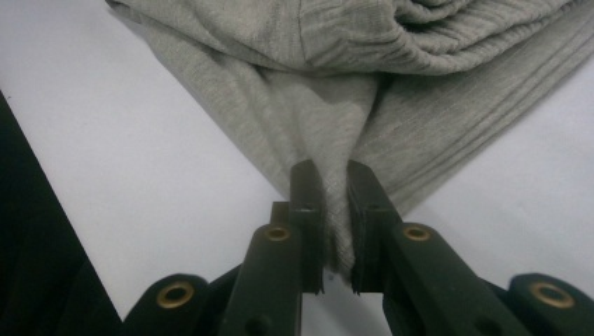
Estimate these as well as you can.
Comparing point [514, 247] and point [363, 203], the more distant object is point [514, 247].
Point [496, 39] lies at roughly 0.123 m from the camera.
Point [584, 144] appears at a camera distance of 0.126 m.
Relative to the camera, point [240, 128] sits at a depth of 0.132 m.
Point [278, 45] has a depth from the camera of 0.127 m.
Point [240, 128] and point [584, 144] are 0.145 m apart.
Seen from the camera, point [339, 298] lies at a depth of 0.119 m.
